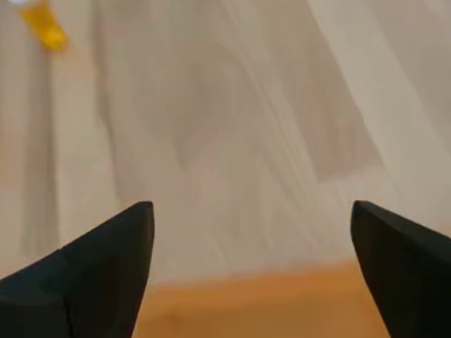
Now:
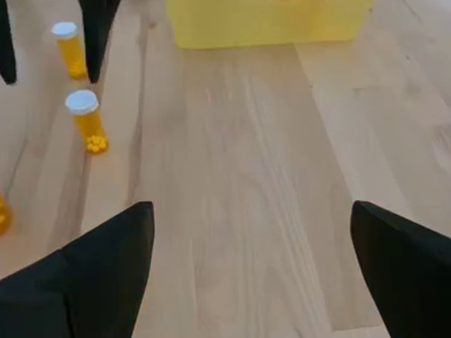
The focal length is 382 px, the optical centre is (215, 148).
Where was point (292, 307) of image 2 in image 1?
[278, 168]
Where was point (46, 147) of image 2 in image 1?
[1, 53]
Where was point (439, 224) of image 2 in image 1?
[425, 64]
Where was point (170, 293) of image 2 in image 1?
[155, 175]
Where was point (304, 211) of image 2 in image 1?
[282, 73]
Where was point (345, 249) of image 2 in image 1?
[328, 104]
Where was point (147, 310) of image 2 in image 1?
[135, 193]
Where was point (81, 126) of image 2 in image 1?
[31, 21]
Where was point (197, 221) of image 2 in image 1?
[172, 102]
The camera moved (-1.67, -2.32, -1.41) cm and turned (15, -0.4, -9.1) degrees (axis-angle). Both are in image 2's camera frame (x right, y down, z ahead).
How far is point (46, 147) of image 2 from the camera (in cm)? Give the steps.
In image 1: (1, 53)
Lens distortion: small
With the camera's turn undone = (1, 53) rotated by (-15, 0.4, 9.1) degrees = (22, 124)
Parallax in x = 22 − 46 = -24 px
Pixels from centre = 22 − 215 = -193 px
Depth = (focal length × move right − pixels from centre × move ahead) ÷ parallax = (382 × (-1.67) − (-193) × (-1.41)) ÷ (-24) = (-637.94 − 272.13) ÷ (-24) = -910.07 ÷ (-24) = 37.9 cm
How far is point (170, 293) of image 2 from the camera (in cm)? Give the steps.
In image 1: (155, 175)
Lens distortion: small
With the camera's turn undone = (155, 175) rotated by (-15, 0.4, 9.1) degrees = (143, 269)
Parallax in x = 143 − 170 = -27 px
Pixels from centre = 143 − 215 = -72 px
Depth = (focal length × move right − pixels from centre × move ahead) ÷ parallax = (382 × (-1.67) − (-72) × (-1.41)) ÷ (-27) = (-637.94 − 101.52) ÷ (-27) = -739.46 ÷ (-27) = 27.4 cm
